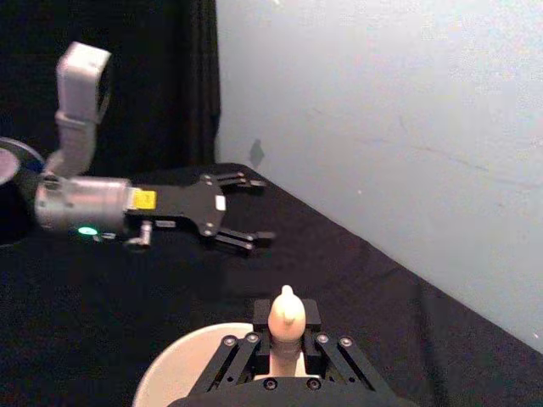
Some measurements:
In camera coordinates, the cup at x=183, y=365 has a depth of 26.5 cm.
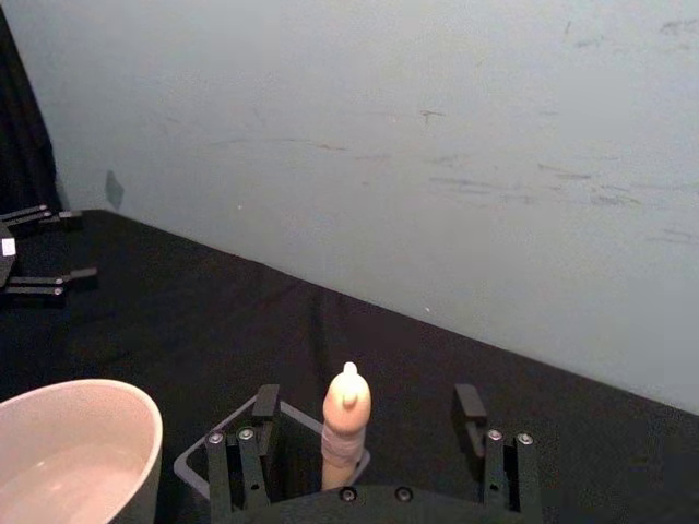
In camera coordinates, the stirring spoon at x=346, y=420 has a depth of 14.7 cm.
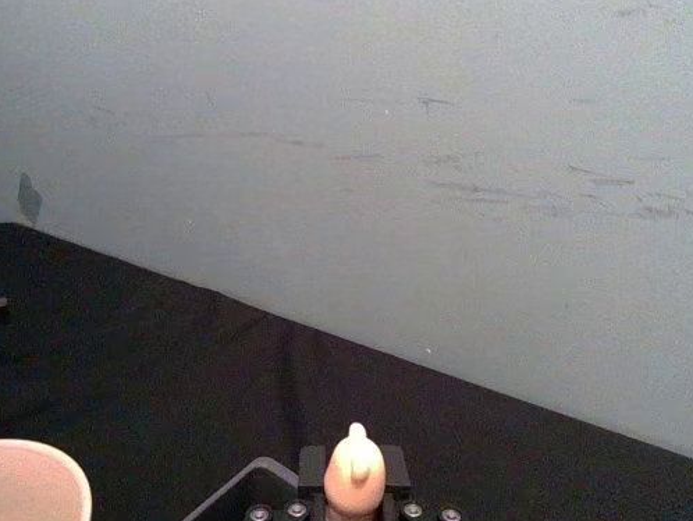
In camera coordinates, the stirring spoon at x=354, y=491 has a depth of 13.3 cm.
